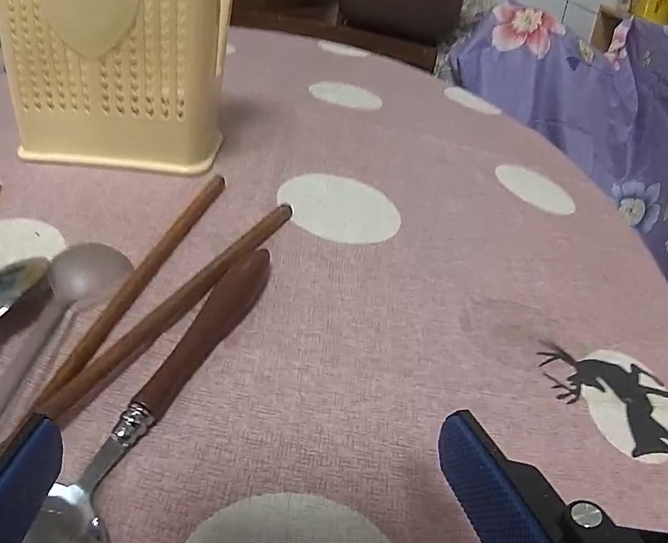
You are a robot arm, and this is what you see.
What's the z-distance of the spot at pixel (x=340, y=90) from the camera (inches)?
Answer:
Approx. 17.2 inches.
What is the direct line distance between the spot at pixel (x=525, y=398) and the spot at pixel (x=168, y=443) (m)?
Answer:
Approx. 0.146 meters.
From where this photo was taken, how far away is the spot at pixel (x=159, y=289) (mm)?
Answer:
Approx. 192 millimeters.
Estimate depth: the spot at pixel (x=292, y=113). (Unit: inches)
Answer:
Approx. 14.4 inches.
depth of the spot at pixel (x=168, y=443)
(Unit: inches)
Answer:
Approx. 5.5 inches.
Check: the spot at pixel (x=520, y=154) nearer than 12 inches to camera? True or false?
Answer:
False.
